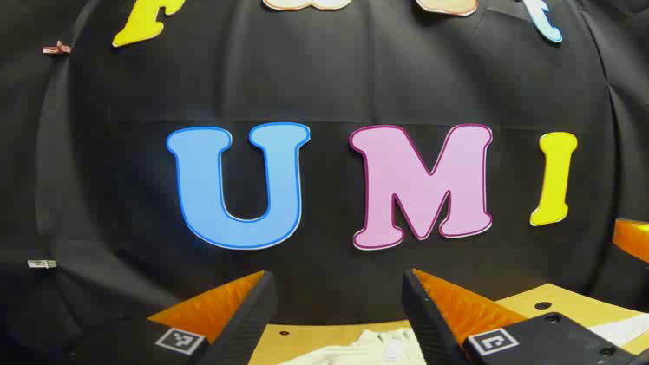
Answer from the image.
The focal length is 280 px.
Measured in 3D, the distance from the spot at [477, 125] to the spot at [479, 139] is 4 cm.
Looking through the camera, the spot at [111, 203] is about 60 cm away.
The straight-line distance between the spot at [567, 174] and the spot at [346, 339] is 80 cm.
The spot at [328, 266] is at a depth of 62 cm.
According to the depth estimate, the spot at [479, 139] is 58 cm from the camera.
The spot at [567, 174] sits 59 cm from the camera.
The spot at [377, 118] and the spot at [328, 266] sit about 40 cm from each other.
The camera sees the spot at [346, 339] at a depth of 61 cm.
